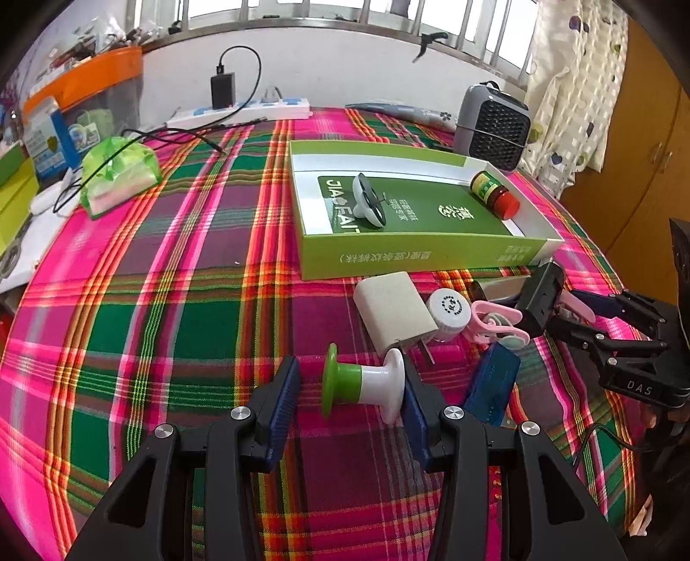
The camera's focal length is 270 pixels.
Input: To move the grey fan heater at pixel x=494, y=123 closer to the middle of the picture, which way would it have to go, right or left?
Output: left
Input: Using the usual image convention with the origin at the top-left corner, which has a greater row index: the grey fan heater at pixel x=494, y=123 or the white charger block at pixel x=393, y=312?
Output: the white charger block
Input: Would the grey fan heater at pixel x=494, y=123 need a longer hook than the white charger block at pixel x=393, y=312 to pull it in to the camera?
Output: yes
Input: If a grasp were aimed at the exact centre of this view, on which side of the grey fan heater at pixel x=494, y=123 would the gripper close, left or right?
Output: left
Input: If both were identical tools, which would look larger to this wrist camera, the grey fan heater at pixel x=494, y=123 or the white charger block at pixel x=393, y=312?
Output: the white charger block
